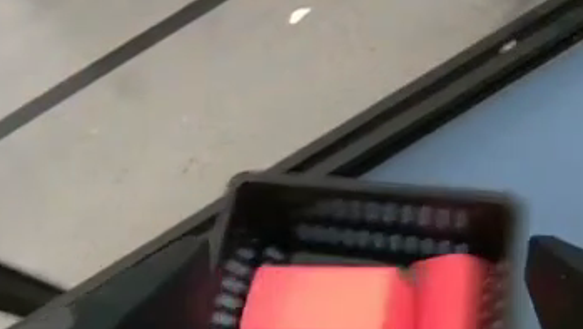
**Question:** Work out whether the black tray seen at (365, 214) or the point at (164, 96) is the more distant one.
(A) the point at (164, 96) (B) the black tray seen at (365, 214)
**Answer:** (A)

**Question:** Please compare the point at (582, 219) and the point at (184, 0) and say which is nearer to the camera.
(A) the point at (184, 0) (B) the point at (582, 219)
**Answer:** (B)

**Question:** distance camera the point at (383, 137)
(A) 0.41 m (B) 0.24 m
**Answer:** (B)

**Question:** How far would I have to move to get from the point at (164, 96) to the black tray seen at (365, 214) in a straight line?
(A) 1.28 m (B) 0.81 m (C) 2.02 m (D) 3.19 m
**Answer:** (A)

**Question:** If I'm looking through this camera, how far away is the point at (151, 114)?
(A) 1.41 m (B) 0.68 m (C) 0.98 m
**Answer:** (A)

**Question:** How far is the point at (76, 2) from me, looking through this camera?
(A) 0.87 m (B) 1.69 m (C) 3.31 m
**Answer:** (B)

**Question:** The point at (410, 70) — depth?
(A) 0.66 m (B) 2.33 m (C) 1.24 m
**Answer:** (C)

